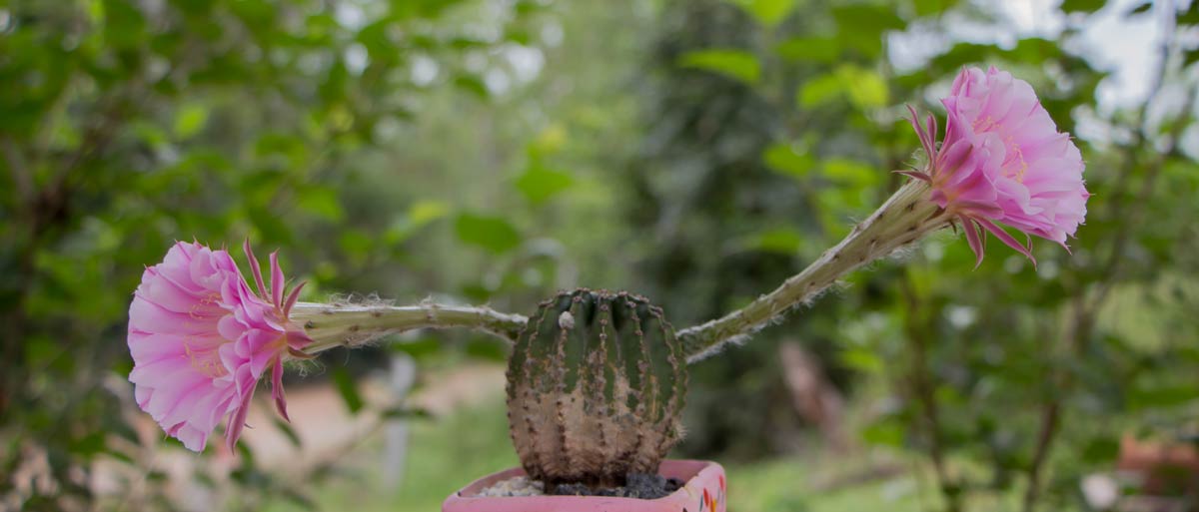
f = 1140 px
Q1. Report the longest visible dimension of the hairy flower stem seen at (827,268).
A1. 13.3cm

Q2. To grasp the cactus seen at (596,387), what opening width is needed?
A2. 8.4cm

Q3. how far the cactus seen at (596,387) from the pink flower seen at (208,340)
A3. 17.6cm

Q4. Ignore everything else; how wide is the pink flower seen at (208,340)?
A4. 8.2cm

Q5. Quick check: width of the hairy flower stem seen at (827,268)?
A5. 1.3cm

